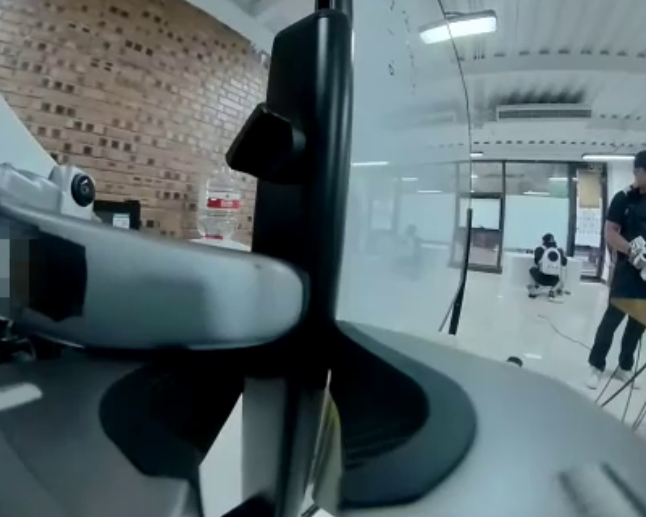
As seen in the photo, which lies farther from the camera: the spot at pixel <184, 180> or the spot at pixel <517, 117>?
The spot at pixel <517, 117>.
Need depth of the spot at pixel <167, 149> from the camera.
1017 mm.
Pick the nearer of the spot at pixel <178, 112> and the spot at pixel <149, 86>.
The spot at pixel <149, 86>.
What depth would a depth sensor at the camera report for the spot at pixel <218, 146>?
1270 mm.
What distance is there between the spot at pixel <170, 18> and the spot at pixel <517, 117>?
3485 mm.
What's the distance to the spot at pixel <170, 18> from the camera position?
750 mm.
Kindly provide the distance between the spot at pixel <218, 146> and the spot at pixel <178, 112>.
318 mm.
